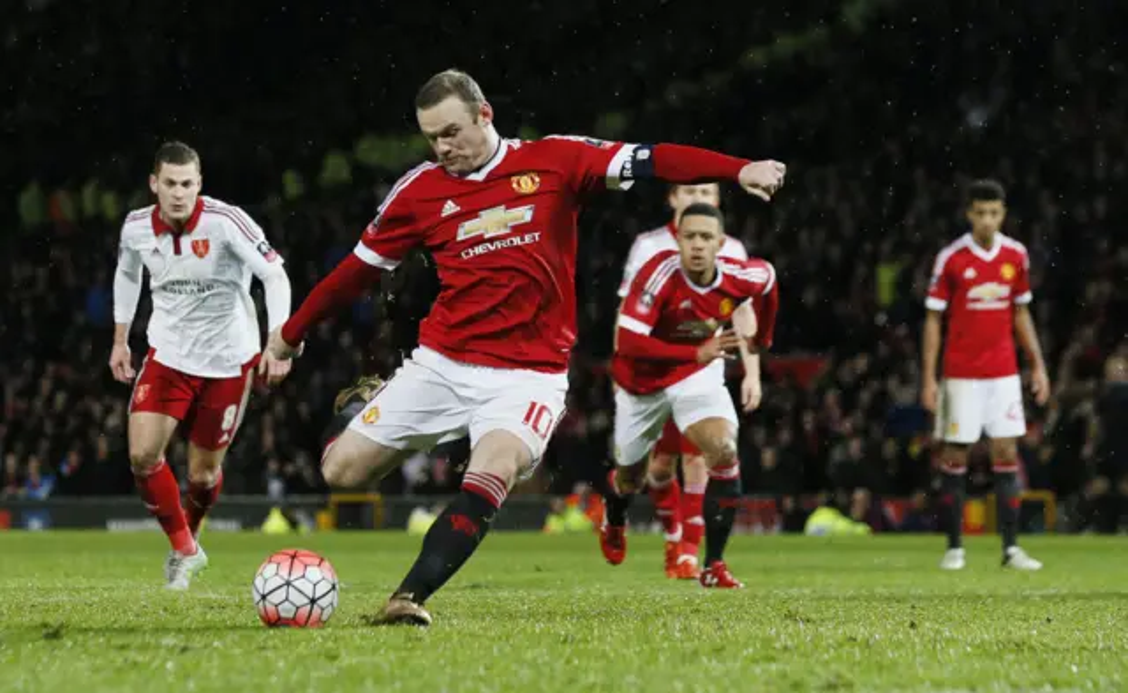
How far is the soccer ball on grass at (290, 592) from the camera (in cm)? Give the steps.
Endpoints: (251, 587), (339, 587)
True size ≈ 29.8 cm
Apparent size = 339 - 251 = 88 px
Focal length ≈ 3820 px
Depth = focal length * true size / apparent size = 3820 * 29.8 / 88 = 1293.6 cm
